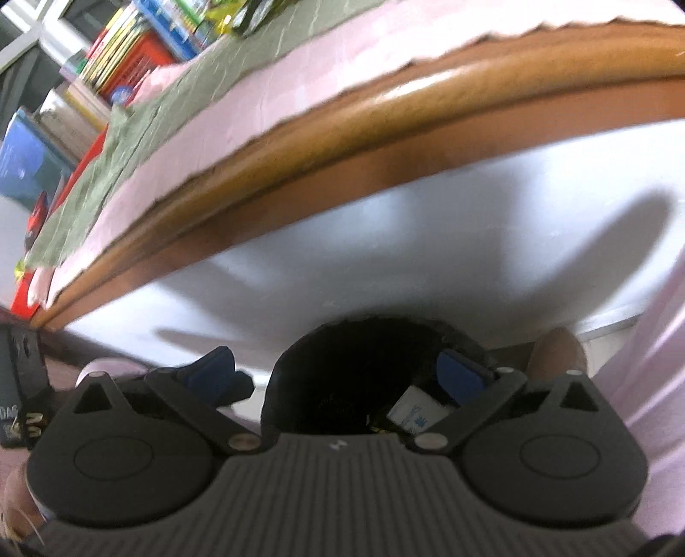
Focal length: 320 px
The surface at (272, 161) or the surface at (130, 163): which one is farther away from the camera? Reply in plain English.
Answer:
The surface at (130, 163), I'd say.
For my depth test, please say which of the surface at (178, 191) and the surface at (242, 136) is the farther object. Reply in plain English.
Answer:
I'd go with the surface at (178, 191).
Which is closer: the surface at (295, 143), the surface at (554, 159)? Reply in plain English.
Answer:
It's the surface at (295, 143).
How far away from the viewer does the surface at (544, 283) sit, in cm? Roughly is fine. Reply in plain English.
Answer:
The camera is 32 centimetres from the surface at (544, 283).
